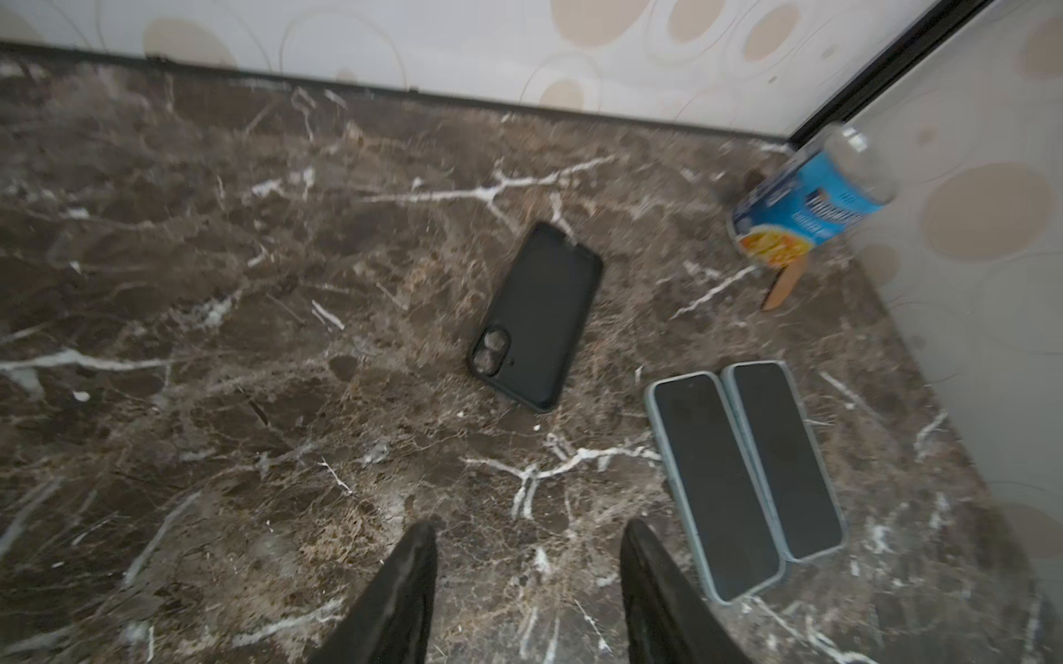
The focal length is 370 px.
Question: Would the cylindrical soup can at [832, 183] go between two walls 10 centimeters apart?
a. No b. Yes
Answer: b.

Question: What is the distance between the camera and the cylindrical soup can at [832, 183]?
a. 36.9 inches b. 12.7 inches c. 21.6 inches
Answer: b.

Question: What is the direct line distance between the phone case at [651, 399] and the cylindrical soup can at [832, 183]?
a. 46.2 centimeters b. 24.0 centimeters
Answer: b.

